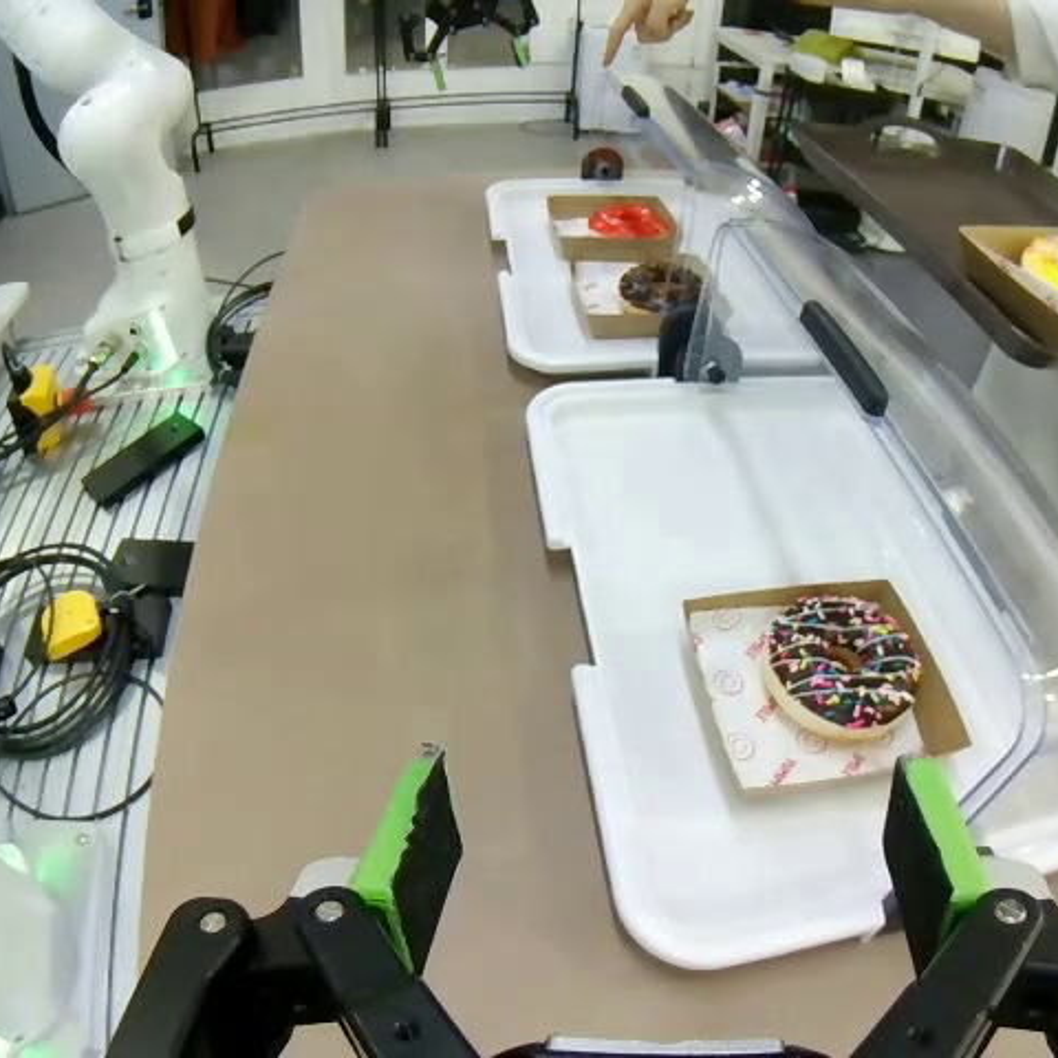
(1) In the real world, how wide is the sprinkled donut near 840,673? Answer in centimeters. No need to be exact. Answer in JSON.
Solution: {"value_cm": 9}
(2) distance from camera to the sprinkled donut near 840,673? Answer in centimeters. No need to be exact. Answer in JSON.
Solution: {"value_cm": 44}
